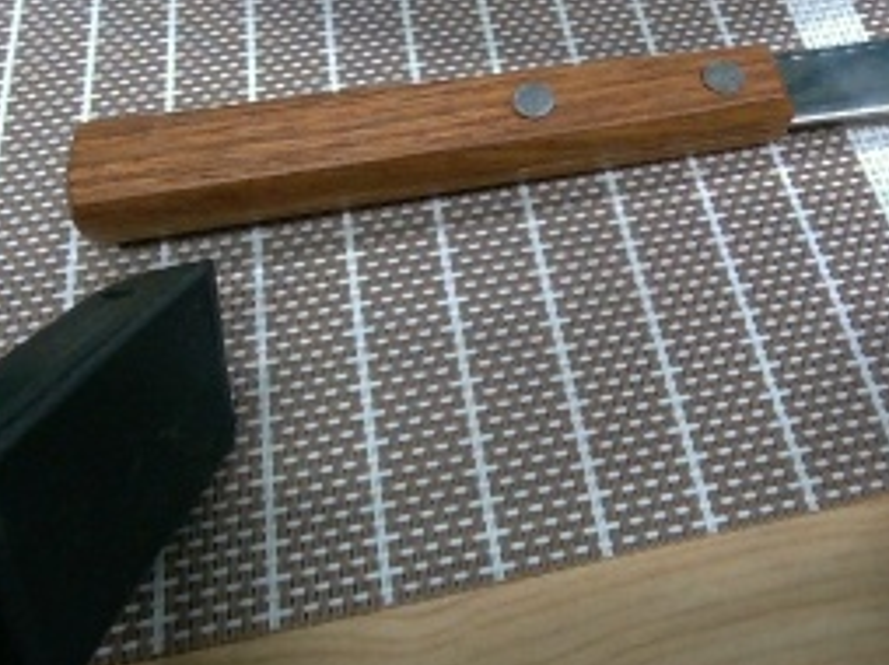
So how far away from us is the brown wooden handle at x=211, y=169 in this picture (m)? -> I'd estimate 0.096m.
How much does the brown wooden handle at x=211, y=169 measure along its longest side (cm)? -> 9.6cm.
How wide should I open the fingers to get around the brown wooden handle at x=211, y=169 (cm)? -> About 1.4cm across.
